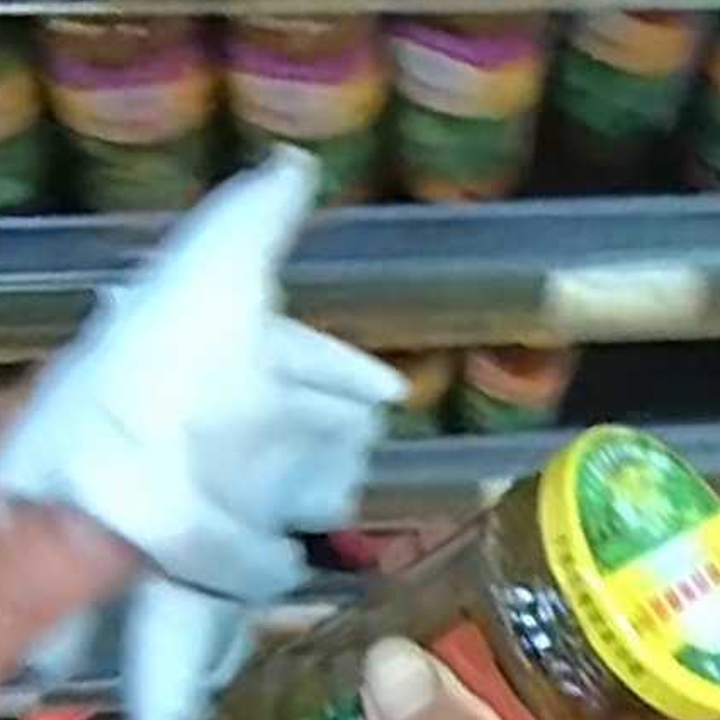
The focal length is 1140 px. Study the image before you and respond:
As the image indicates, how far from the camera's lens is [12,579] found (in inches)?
9.95

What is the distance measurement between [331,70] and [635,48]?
0.426 feet

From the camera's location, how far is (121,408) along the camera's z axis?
9.73 inches

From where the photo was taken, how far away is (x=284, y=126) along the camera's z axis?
0.435 meters

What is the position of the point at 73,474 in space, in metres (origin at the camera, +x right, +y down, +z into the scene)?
(-0.062, 0.024, 0.248)

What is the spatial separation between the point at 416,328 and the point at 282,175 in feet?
0.858

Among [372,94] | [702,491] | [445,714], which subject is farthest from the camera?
[372,94]

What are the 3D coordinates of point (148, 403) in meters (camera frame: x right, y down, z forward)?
(-0.045, 0.009, 0.247)

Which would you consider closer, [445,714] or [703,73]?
[445,714]

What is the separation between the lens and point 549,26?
0.428 metres

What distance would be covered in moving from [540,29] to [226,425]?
0.794 feet

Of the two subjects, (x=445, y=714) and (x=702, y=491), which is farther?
(x=702, y=491)

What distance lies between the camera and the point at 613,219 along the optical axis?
48.2 cm

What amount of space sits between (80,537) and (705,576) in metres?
0.138

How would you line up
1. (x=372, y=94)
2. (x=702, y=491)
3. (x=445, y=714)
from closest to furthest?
(x=445, y=714) → (x=702, y=491) → (x=372, y=94)

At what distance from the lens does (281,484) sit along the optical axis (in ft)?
0.983

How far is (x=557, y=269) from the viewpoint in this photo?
0.494 metres

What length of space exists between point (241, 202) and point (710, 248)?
0.963ft

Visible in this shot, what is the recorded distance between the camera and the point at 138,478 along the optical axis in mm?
247

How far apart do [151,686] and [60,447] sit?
7.3 centimetres

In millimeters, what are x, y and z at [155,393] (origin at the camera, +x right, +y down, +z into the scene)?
(-44, 7, 247)

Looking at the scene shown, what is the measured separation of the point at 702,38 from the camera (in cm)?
45.1
